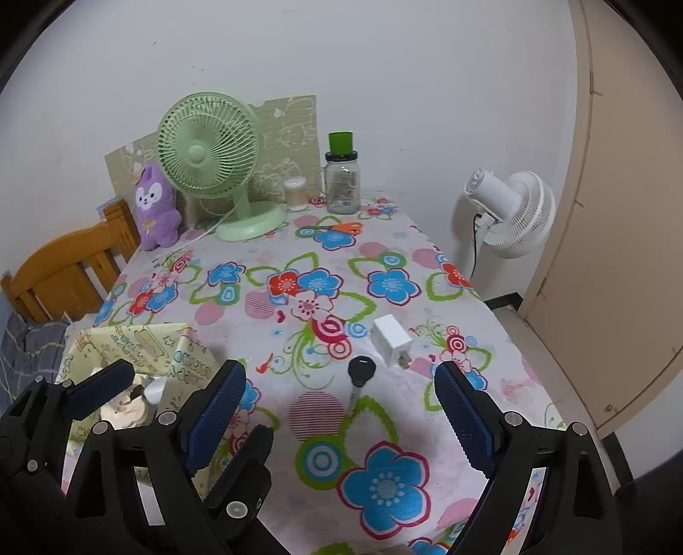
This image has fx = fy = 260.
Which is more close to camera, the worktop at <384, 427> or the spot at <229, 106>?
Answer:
That's the worktop at <384, 427>.
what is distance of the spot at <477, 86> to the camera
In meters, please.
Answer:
Looks like 0.515 meters.
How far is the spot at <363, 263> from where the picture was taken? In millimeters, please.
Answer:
Estimated at 435 millimeters.
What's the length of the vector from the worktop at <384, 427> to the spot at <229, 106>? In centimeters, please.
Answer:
They're about 50.0 centimeters apart.
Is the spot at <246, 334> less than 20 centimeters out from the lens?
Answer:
nope
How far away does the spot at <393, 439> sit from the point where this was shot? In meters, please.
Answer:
Around 0.223 meters.
